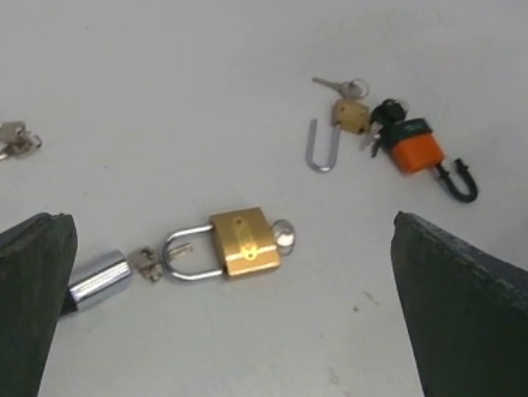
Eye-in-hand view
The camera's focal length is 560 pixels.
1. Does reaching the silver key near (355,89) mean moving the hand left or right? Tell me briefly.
Hmm, right.
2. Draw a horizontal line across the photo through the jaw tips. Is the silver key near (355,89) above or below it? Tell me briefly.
The silver key near (355,89) appears above the jaw tips in the photo.
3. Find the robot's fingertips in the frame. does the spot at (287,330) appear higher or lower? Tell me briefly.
The spot at (287,330) is lower in the frame.
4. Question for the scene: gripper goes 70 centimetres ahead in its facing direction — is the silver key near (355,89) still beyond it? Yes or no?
No.
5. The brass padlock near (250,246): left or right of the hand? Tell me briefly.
Confirmed: right.
